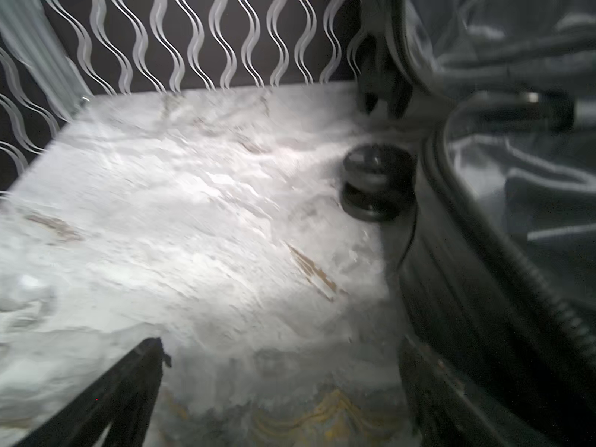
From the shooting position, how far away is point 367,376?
0.485ft

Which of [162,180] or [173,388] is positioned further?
[162,180]

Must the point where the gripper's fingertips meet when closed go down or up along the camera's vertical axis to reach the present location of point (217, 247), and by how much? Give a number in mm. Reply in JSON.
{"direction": "up", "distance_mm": 30}

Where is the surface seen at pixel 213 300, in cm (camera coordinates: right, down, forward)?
(-5.9, 5.0, 17.1)

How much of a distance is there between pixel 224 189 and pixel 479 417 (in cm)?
21.9

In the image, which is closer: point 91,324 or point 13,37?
point 91,324

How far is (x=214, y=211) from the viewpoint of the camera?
0.218 m

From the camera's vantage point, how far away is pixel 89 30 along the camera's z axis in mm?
329

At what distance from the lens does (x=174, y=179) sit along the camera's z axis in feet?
0.793

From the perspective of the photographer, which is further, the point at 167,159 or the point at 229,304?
the point at 167,159

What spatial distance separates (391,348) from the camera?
15.7cm

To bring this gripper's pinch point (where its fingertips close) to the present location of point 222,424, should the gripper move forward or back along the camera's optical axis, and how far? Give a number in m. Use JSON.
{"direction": "forward", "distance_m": 0.036}

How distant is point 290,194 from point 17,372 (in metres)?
0.212

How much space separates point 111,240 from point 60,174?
0.394 feet

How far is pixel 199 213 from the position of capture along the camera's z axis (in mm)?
216

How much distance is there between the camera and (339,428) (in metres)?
0.133

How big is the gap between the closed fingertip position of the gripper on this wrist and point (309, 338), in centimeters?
6.6

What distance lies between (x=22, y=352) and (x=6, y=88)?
34.0 centimetres

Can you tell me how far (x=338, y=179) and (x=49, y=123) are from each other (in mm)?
434

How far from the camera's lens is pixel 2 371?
0.462 feet

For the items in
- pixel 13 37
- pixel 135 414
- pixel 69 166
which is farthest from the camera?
pixel 13 37

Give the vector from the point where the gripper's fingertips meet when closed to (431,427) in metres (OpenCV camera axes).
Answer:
(0.046, 0.012, -0.015)

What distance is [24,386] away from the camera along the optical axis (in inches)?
5.41

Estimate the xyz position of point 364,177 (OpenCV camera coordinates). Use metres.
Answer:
(0.051, -0.034, 0.199)

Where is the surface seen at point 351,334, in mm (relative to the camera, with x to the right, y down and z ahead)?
(33, 65, 161)

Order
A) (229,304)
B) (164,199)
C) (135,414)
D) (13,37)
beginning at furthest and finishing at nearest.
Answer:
(13,37) > (164,199) > (229,304) > (135,414)

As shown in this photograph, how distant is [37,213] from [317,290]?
0.844ft
